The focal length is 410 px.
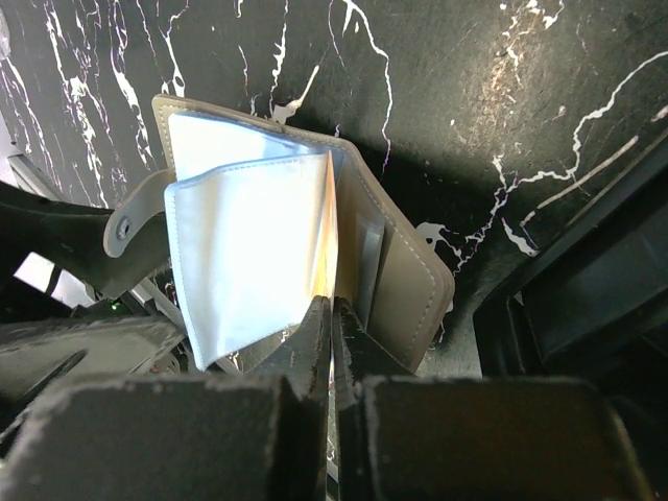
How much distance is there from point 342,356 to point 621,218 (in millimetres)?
62

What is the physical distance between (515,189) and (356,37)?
0.070 m

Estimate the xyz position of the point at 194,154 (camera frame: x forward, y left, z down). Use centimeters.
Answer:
(16.4, 5.8, -4.0)

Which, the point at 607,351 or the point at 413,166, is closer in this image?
the point at 607,351

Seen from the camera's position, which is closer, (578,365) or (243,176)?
(578,365)

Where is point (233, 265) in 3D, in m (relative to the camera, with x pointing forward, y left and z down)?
(0.161, 0.041, 0.004)

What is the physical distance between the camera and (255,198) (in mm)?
154

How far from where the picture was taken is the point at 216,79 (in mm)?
188

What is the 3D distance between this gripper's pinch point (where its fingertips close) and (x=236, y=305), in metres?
0.046

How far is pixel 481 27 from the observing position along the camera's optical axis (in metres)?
0.107

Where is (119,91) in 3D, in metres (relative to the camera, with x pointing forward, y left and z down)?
(0.255, 0.138, -0.103)

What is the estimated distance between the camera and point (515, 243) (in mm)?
125

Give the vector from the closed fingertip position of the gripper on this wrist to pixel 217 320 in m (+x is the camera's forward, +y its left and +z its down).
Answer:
(0.021, 0.048, 0.008)

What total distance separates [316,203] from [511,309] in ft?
0.273

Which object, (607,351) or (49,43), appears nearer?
(607,351)

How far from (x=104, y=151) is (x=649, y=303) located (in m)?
0.346

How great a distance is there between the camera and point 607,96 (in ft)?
0.312

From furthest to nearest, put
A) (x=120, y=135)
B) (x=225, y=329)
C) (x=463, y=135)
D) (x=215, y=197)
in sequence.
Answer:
(x=120, y=135), (x=225, y=329), (x=215, y=197), (x=463, y=135)

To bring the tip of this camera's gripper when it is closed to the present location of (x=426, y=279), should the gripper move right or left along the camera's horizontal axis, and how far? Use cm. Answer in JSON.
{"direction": "right", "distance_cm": 2.5}

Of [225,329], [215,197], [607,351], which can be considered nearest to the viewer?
[607,351]

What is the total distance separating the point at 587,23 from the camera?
92 mm

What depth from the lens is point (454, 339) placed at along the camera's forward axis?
0.515 ft

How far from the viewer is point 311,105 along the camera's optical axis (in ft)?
0.512

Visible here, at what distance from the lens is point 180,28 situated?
19.0 centimetres

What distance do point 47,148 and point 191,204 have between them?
0.372 metres

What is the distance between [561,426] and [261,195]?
136 mm

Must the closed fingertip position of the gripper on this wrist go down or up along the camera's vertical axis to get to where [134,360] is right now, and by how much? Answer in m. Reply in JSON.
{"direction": "down", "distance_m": 0.023}
